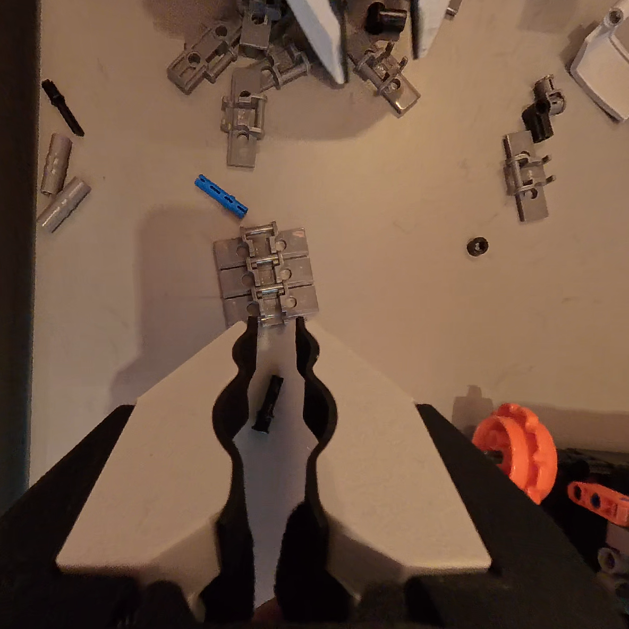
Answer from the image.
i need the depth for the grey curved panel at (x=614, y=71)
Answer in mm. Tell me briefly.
In this image, the depth of the grey curved panel at (x=614, y=71) is roughly 214mm.

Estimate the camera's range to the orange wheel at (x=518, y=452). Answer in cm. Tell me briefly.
Relative to the camera, the orange wheel at (x=518, y=452) sits at a depth of 15cm.

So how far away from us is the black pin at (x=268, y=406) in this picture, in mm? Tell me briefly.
From the viewpoint of this photo, the black pin at (x=268, y=406) is 169mm away.

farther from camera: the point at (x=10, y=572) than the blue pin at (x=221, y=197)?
Nope

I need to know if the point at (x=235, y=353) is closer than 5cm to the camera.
Nope

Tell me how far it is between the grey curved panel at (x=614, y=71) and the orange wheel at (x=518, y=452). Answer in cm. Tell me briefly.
Going straight from the grey curved panel at (x=614, y=71) to the orange wheel at (x=518, y=452) covers 18cm.

